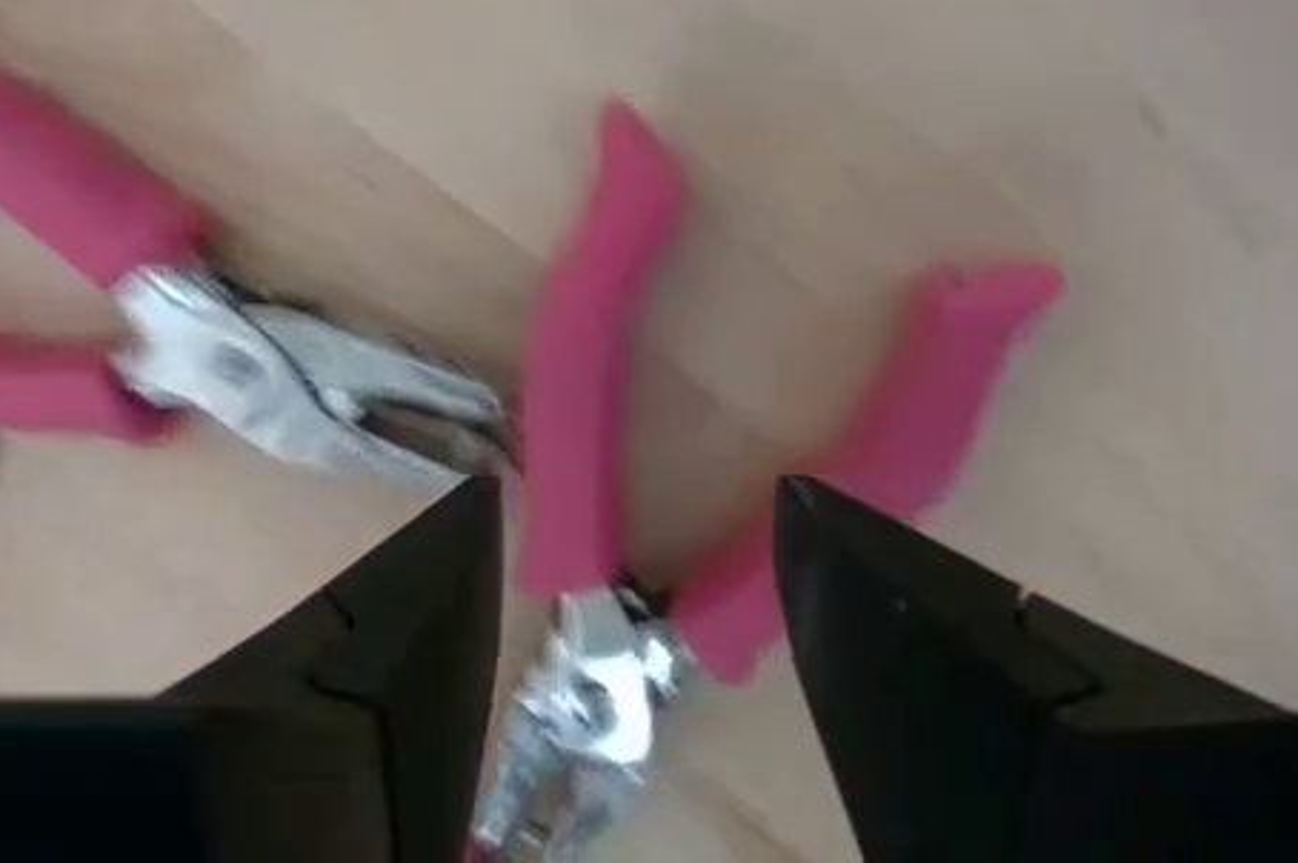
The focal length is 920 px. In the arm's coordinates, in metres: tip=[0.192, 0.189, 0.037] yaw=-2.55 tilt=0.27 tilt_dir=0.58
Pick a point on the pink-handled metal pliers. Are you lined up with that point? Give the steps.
Pink-handled metal pliers: pixel (587, 452)
Spot straight below the gripper: (682, 384)
Error right in the picture ≈ -0.014 m
Error up in the picture ≈ -0.010 m
Picture right, in the arm's axes = (cos(yaw), sin(yaw)) = (cos(-2.55), sin(-2.55)) = (-0.830, -0.558)
Picture up, in the arm's axes = (-sin(yaw), cos(yaw)) = (0.558, -0.830)
Move = error right · picture right + error up · picture up = -0.014 · (-0.830, -0.558) + (-0.010) · (0.558, -0.830) = (0.006, 0.016) m
Target = tip + move = (0.192, 0.189) + (0.006, 0.016) = (0.198, 0.205) m
Distance to move = √(0.006² + 0.016²) = 0.017 m
Lined up (within 0.02 m)? 0.017 < 0.02, so yes
